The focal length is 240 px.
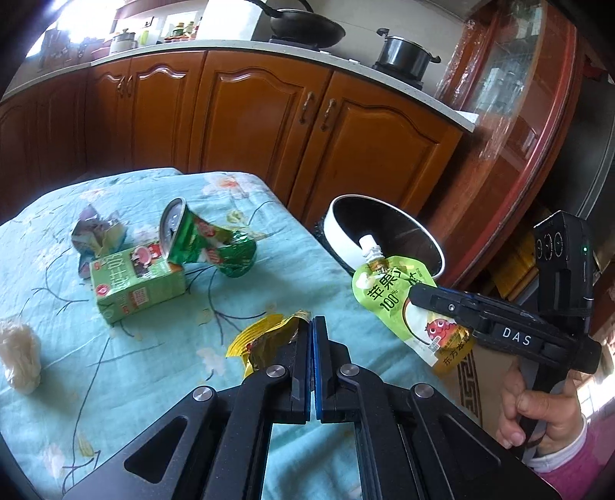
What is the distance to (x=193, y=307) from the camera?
0.21 metres

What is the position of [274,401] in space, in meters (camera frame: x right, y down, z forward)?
(-0.012, 0.046, 0.068)

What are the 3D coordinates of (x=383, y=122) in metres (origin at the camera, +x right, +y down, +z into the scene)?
(0.200, -0.384, 0.592)

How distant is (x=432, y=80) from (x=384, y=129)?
2.466 feet

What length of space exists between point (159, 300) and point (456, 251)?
823mm

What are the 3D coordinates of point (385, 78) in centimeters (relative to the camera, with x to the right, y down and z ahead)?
(20.4, -49.8, 51.8)

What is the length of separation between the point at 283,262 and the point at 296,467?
0.22m

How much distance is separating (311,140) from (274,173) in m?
0.17

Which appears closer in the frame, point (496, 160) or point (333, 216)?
point (333, 216)

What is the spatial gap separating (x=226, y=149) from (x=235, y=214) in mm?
533

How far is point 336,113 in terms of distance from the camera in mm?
605

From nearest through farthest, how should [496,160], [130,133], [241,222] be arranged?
[241,222] → [496,160] → [130,133]

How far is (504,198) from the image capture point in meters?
0.57

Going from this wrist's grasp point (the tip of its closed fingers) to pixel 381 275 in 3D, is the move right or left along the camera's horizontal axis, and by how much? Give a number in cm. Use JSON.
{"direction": "right", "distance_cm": 5.8}

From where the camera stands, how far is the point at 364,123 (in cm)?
60.7

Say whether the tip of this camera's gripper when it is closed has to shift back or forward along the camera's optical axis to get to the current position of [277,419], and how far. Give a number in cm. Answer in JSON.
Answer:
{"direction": "back", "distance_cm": 6.4}

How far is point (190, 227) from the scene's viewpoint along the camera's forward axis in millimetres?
179

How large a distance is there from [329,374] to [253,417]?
0.106 feet

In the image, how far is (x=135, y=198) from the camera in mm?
292

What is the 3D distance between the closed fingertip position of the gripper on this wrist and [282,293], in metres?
0.13

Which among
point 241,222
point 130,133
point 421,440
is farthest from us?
point 130,133

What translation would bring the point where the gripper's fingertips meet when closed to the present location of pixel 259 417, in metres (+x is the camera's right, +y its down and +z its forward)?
(-0.014, 0.009, -0.075)

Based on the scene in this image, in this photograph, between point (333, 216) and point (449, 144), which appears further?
point (449, 144)

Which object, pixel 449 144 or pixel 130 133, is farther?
pixel 130 133

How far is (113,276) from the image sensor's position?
0.521 feet

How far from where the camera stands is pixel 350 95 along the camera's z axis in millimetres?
566

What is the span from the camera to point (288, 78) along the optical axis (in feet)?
1.86
